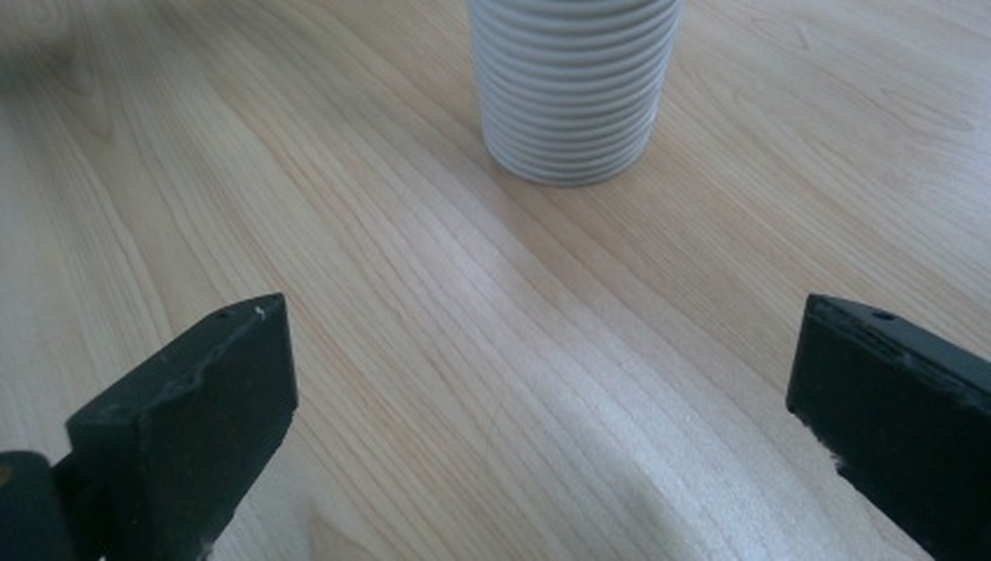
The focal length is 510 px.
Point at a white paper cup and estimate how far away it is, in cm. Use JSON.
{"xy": [573, 54], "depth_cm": 15.3}
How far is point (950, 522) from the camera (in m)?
0.06
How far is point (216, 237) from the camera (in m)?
0.21
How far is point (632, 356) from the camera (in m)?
0.17
